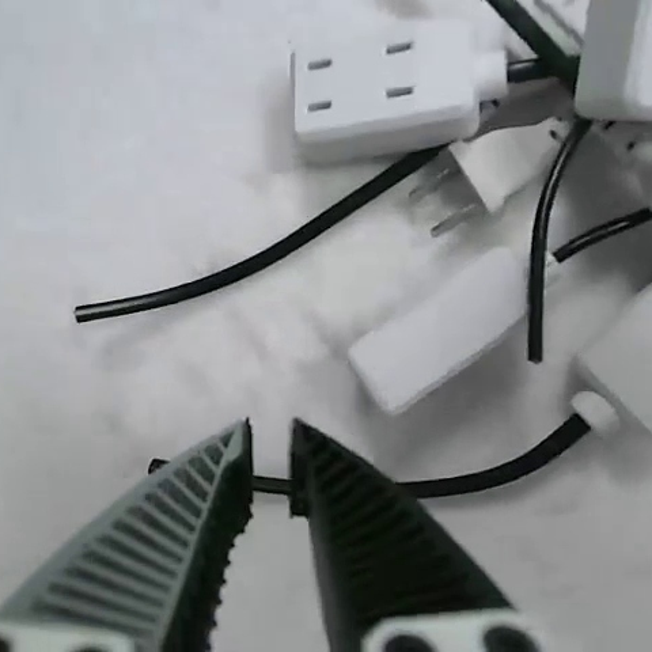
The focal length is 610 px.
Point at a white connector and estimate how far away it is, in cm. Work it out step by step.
Location: (402, 88)
Endpoints: (293, 109), (506, 70)
Size in pixels = sqrt((506 - 293)**2 + (109 - 70)**2) = 217 px
Physical size ~ 5.6 cm
Depth = focal length * physical size / size in pixels = 610 * 5.6 / 217 = 15.7 cm
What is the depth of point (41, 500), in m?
0.213
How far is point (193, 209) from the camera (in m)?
0.201
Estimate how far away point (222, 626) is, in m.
0.195
